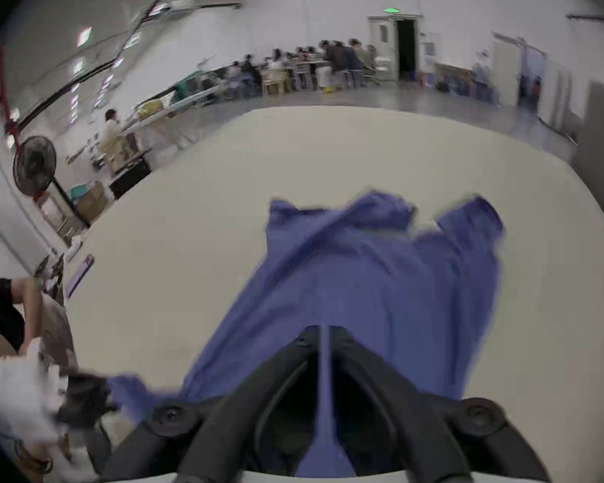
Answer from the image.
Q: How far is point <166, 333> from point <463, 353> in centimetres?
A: 43.9 centimeters
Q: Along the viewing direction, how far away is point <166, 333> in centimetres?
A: 30.3 centimeters
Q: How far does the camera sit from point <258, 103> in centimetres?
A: 425.9 centimeters
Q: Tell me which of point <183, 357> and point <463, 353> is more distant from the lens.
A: point <183, 357>
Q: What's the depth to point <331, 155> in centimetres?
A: 61.3 centimeters
